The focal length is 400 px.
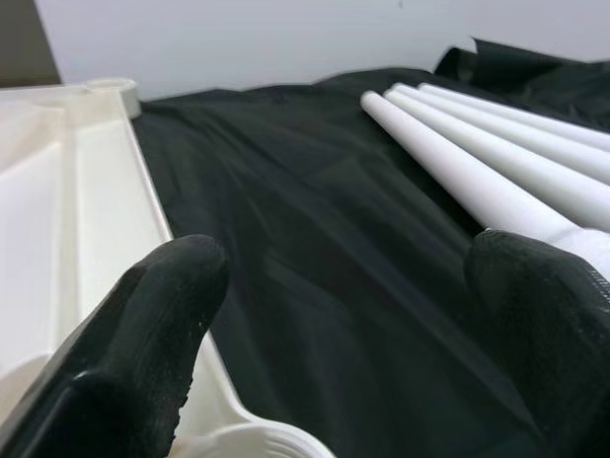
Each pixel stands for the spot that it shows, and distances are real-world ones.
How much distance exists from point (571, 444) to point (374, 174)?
0.321 metres

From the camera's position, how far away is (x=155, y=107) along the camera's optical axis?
50.0 cm

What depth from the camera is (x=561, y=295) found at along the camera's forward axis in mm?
67

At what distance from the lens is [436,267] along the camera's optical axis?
0.252 m

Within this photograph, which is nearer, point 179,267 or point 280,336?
point 179,267

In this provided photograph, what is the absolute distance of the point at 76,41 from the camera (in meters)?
0.439

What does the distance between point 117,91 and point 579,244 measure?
18.72 inches

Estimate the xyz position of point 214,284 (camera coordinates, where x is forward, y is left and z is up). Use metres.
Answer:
(0.090, 0.020, -0.012)

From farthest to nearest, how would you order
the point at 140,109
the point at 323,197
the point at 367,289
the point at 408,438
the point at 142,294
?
the point at 140,109, the point at 323,197, the point at 367,289, the point at 408,438, the point at 142,294

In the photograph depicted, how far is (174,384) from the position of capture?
0.071m

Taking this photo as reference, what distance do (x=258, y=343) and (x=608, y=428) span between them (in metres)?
0.160

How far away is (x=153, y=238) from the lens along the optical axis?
0.251m

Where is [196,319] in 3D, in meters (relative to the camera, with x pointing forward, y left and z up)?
(0.080, 0.021, -0.018)

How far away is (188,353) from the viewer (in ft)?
0.251

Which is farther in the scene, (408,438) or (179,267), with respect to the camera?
(408,438)

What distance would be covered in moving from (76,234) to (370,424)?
0.206 metres

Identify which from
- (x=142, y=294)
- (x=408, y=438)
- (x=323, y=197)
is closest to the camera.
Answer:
(x=142, y=294)

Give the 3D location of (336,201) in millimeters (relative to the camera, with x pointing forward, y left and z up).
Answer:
(328, -25, 22)

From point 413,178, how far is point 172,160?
0.768ft

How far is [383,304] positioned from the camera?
0.223 metres

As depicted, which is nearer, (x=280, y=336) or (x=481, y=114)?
(x=280, y=336)

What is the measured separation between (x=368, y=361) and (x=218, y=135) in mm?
350

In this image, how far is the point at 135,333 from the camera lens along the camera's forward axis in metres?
0.061
